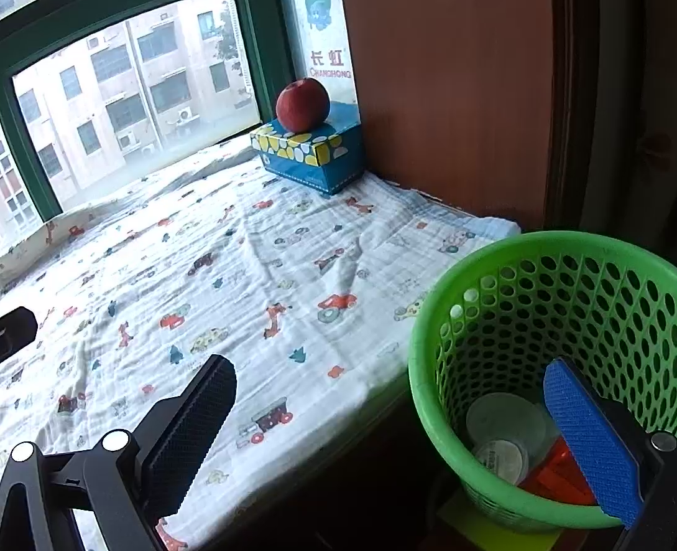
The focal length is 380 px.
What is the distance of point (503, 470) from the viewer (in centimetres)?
31.0

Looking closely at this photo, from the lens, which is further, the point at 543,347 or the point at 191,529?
the point at 543,347

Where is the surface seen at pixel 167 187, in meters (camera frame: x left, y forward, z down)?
(0.375, 0.758, -0.181)

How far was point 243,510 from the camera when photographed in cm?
23.8

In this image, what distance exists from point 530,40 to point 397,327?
29.5cm

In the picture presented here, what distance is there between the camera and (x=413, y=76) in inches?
16.04

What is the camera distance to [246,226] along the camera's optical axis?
1.840ft

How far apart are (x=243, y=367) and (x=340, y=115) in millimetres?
442

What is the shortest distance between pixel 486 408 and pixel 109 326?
492mm

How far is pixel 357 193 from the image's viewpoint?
558 mm

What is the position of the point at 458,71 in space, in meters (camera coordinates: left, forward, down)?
(-0.123, 0.352, -0.218)

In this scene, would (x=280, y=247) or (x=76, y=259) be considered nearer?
(x=280, y=247)

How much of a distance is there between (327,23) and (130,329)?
95.9 cm

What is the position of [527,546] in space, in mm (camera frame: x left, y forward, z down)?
(-193, 306, 305)

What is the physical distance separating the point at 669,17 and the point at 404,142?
18.14 inches

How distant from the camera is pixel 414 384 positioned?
0.780 ft

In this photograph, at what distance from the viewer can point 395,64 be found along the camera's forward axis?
1.369 feet

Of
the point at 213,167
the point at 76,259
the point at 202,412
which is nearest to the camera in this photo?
the point at 202,412

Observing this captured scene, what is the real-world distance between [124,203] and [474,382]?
2.499 feet

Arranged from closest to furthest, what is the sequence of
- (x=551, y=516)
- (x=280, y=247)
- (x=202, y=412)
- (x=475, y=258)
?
1. (x=202, y=412)
2. (x=551, y=516)
3. (x=475, y=258)
4. (x=280, y=247)

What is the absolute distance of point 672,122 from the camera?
385mm

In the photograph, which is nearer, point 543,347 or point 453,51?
point 453,51

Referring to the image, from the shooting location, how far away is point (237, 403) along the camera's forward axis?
321 mm
